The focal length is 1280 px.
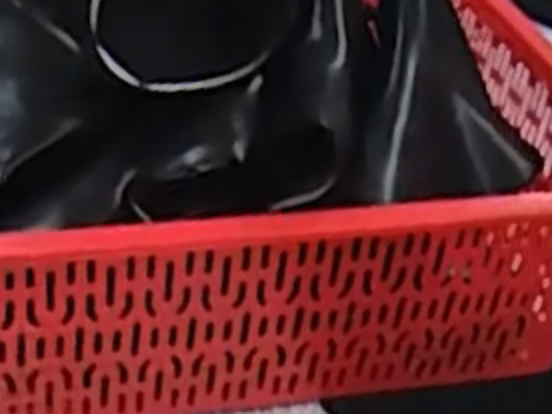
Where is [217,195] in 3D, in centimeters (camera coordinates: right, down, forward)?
(-3.0, -0.6, 66.4)

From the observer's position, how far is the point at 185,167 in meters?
0.665

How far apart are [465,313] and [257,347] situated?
0.384 ft

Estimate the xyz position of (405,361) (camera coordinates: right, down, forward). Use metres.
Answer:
(0.072, 0.086, 0.715)

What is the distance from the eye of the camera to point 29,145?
0.680 meters

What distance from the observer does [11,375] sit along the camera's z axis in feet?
2.107

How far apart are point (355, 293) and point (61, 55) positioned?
0.208m

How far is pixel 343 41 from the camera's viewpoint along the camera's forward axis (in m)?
0.750

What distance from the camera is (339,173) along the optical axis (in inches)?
24.49

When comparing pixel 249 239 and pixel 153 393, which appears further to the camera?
pixel 153 393

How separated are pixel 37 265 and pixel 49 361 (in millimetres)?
71

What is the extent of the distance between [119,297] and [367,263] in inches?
4.98

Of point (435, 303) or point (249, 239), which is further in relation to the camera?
point (435, 303)

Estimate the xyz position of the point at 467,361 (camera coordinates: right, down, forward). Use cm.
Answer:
(10.9, 8.8, 72.6)

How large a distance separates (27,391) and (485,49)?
1.352 ft

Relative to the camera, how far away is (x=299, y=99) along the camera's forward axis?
671 mm

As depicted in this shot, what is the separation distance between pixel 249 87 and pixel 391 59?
87 mm

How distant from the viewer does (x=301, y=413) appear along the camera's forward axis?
28.14 inches

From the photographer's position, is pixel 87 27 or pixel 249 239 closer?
pixel 249 239

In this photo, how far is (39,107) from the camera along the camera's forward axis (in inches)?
27.21

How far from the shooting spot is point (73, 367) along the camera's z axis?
647mm
